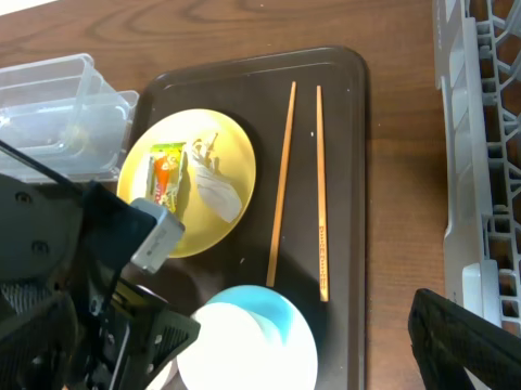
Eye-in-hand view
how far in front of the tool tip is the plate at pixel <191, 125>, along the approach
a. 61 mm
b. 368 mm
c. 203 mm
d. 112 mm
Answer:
b.
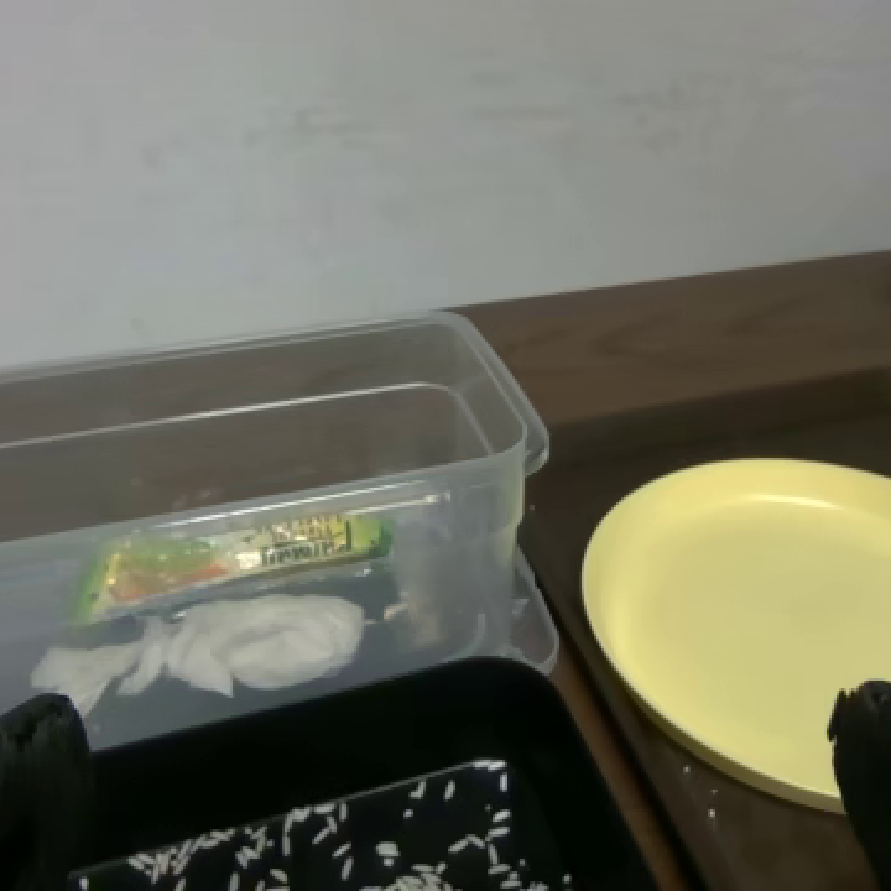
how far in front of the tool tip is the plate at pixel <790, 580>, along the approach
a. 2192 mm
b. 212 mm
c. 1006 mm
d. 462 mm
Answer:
b.
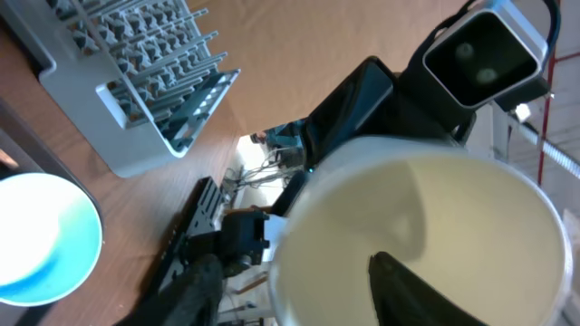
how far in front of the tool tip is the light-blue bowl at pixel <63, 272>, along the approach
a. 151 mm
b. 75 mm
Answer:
a.
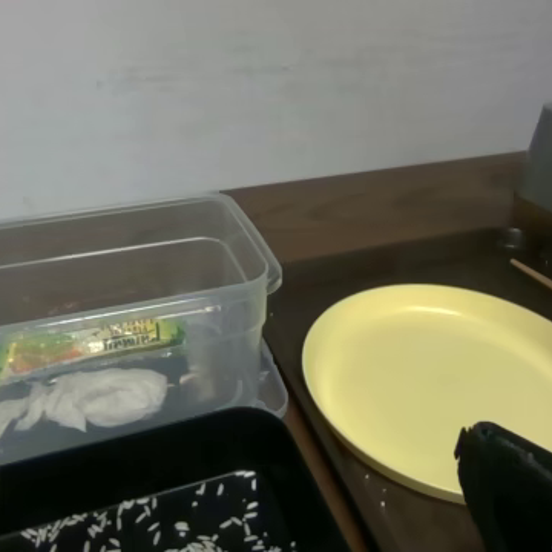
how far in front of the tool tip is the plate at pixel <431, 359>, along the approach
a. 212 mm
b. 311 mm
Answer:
a.
